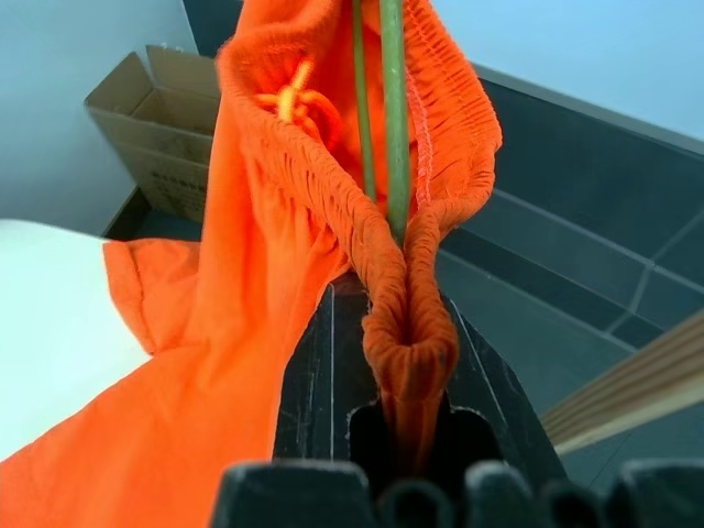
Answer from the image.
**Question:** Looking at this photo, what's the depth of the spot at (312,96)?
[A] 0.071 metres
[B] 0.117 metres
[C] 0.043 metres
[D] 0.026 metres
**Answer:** B

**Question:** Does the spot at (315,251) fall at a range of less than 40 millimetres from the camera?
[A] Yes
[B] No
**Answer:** B

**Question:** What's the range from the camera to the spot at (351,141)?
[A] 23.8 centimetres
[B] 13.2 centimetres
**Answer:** B

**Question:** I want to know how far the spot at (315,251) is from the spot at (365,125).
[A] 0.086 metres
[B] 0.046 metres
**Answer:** B

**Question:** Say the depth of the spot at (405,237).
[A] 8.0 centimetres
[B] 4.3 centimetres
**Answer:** A

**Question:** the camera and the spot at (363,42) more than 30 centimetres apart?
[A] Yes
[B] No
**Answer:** B

